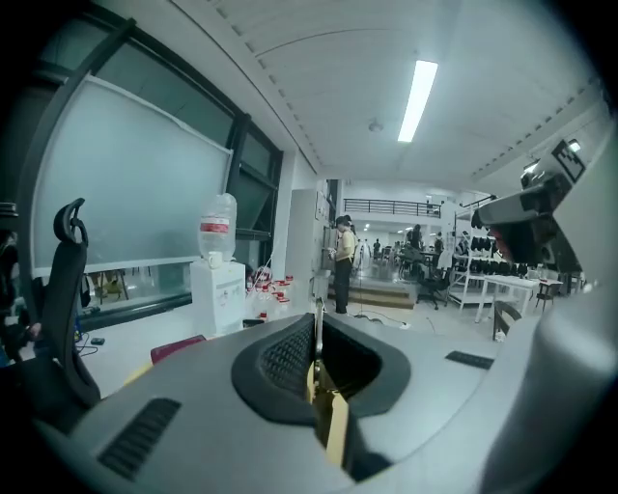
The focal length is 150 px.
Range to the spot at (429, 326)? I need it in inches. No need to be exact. 59
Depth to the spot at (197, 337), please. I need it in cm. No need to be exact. 31
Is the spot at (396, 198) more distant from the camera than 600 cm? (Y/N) N.
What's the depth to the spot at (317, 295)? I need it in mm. 2207
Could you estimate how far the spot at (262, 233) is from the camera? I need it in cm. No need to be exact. 202
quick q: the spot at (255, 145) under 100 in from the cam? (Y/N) Y.
